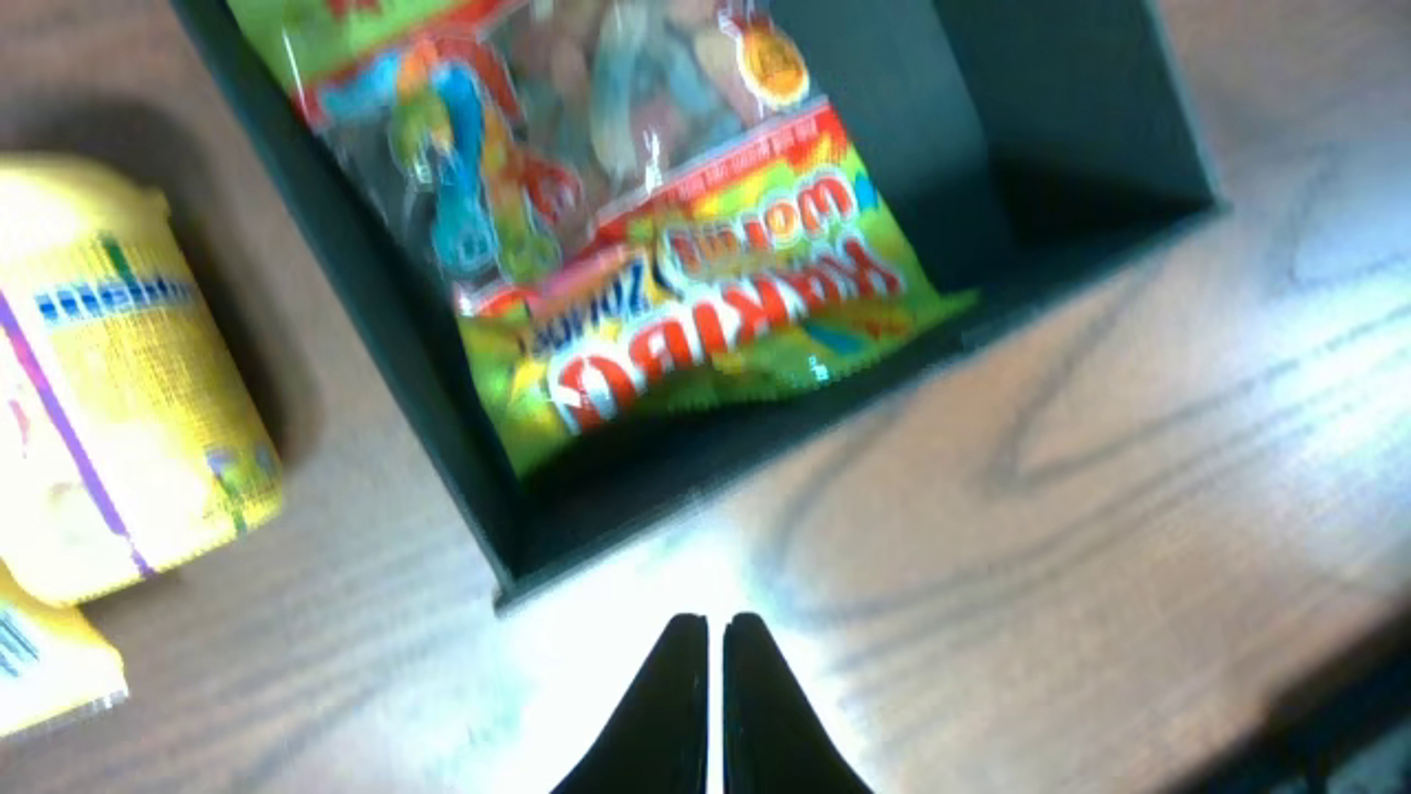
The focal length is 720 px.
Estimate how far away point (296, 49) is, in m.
0.174
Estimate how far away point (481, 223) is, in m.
0.194
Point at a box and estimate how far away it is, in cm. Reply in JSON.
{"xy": [1006, 98], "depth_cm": 22.7}
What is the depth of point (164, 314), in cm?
16.4
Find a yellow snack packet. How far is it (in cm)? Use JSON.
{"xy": [139, 466], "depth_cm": 15.4}
